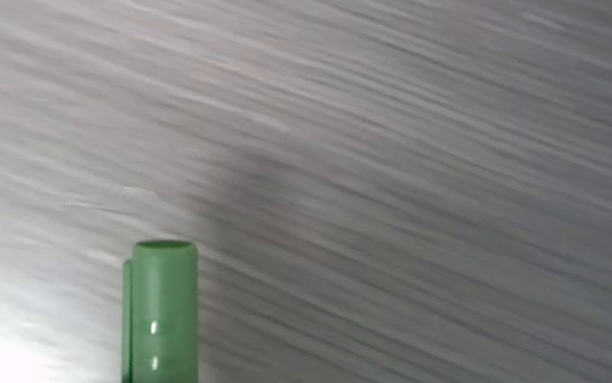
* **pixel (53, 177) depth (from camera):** 4.5in
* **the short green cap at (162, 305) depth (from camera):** 3.2in
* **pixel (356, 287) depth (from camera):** 5.1in
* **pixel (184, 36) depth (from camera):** 4.7in
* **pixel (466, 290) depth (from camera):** 5.2in
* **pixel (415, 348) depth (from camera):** 5.2in
